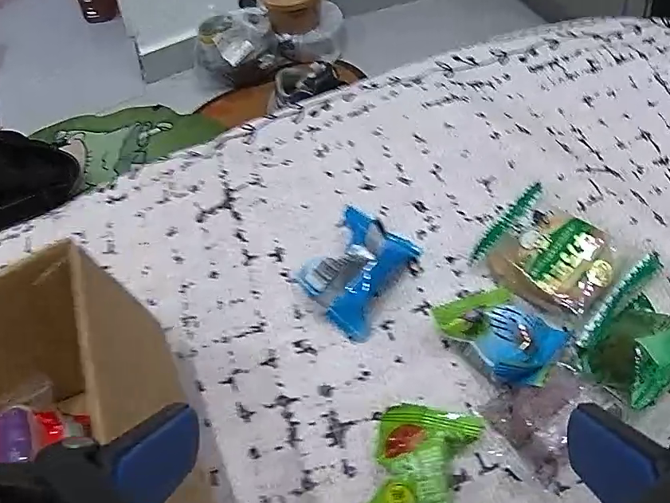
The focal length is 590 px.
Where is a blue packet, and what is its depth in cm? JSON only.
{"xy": [347, 284], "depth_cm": 28.2}
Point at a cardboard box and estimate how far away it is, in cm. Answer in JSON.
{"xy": [51, 316], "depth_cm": 23.1}
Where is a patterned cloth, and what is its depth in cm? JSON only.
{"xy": [639, 129], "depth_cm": 34.6}
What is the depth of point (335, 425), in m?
0.261
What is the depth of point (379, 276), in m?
0.287
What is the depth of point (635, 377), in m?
0.226
